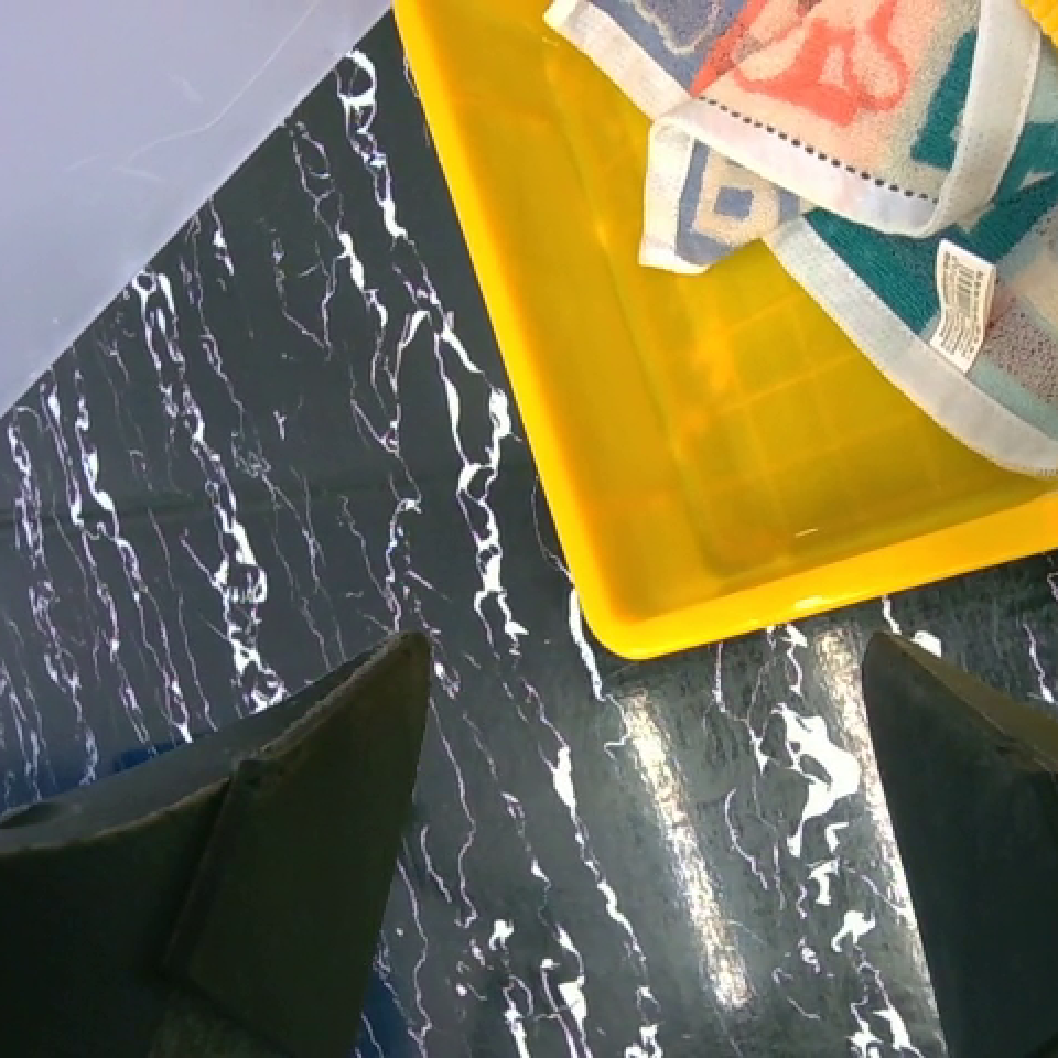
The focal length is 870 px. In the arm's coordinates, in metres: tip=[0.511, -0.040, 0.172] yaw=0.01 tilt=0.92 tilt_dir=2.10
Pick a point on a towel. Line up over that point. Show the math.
Towel: pixel (922, 159)
Spot straight below the gripper: (846, 578)
Offset right in the picture ≈ 0.007 m
Offset up in the picture ≈ 0.115 m
Picture right, in the arm's axes = (cos(yaw), sin(yaw)) = (cos(0.01), sin(0.01)) = (1.000, 0.010)
Picture up, in the arm's axes = (-sin(yaw), cos(yaw)) = (-0.010, 1.000)
Move = offset right * picture right + offset up * picture up = 0.007 * (1.000, 0.010) + 0.115 * (-0.010, 1.000) = (0.006, 0.115) m
Target = tip + move = (0.511, -0.040) + (0.006, 0.115) = (0.517, 0.075) m
Distance to move = sqrt(0.006^2 + 0.115^2) = 0.115 m
Lined up already (within 0.02 m)? 0.115 >= 0.02, so no
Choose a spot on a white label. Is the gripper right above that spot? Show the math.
White label: pixel (962, 274)
Spot straight below the gripper: (846, 578)
Offset right in the picture ≈ 0.024 m
Offset up in the picture ≈ 0.078 m
Picture right, in the arm's axes = (cos(yaw), sin(yaw)) = (cos(0.01), sin(0.01)) = (1.000, 0.010)
Picture up, in the arm's axes = (-sin(yaw), cos(yaw)) = (-0.010, 1.000)
Move = offset right * picture right + offset up * picture up = 0.024 * (1.000, 0.010) + 0.078 * (-0.010, 1.000) = (0.023, 0.078) m
Target = tip + move = (0.511, -0.040) + (0.023, 0.078) = (0.534, 0.038) m
Distance to move = sqrt(0.023^2 + 0.078^2) = 0.081 m
Lined up (within 0.02 m)? 0.081 >= 0.02, so no
